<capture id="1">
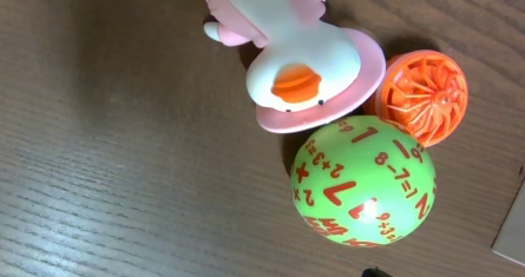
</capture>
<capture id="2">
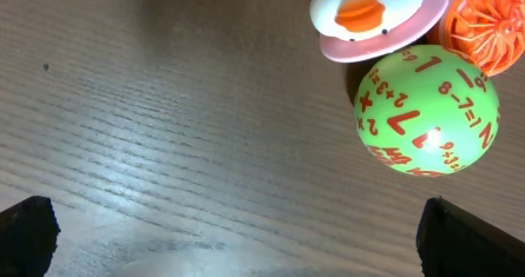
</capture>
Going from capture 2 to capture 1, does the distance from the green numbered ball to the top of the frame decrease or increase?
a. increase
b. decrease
a.
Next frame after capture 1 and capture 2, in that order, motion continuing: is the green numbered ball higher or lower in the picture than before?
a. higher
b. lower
a.
